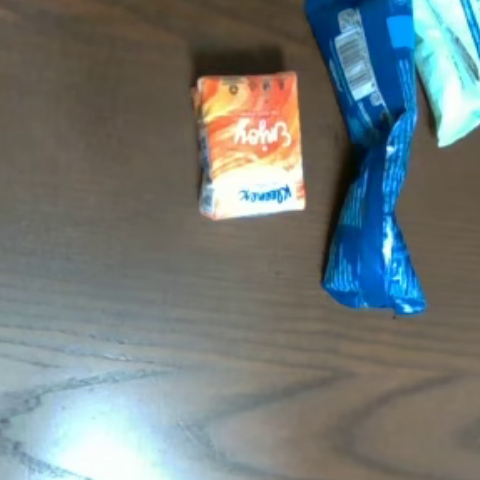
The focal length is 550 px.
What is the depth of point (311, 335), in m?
0.339
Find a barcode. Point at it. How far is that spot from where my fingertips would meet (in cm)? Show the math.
Where the fingertips would meet: pixel (234, 451), depth ≈ 9.5 cm
Barcode: pixel (353, 51), depth ≈ 29.0 cm
Ahead = object depth − fingertip depth = 29.0 − 9.5 = 19.5 cm
Right of the fingertips ≈ 6.2 cm
Down from the fingertips ≈ -14.5 cm
Distance = √(ahead² + right² + down²) = √(19.5² + 6.2² + (-14.5)²) = 25.1 cm
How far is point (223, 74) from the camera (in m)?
0.305
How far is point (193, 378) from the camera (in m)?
0.322
